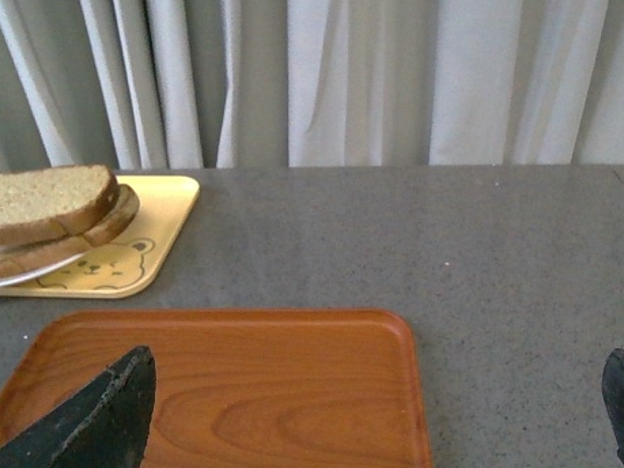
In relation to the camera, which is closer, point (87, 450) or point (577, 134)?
point (87, 450)

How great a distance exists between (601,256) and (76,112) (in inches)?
25.52

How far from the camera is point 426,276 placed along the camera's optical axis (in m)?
0.510

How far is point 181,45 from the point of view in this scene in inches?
24.92

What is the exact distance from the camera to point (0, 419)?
0.393 metres

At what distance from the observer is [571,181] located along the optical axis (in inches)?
25.87

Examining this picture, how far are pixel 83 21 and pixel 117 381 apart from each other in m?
0.671

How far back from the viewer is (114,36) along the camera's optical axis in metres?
0.640

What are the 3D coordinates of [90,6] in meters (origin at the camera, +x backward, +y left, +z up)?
(-0.610, 0.245, 0.253)

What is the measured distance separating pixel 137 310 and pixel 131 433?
0.410 meters

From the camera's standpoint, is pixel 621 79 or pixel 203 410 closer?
pixel 203 410

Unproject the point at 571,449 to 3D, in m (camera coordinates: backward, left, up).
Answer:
(-0.350, -0.173, -0.144)

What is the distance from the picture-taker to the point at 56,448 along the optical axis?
7.2 cm

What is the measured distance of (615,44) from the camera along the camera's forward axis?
0.605 metres

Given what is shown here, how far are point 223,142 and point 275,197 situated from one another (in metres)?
0.118

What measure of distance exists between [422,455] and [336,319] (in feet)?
0.465

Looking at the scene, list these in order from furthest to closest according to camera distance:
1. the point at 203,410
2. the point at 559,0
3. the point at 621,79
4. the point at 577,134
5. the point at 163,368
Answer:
the point at 577,134, the point at 621,79, the point at 559,0, the point at 163,368, the point at 203,410

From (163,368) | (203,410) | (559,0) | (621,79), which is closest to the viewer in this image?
(203,410)

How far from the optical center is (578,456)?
346 mm

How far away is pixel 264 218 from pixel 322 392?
262 millimetres

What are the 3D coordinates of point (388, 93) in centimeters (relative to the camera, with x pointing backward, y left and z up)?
(-65.3, -9.2, 17.0)

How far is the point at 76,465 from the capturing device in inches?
2.94

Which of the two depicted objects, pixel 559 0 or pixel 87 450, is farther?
pixel 559 0
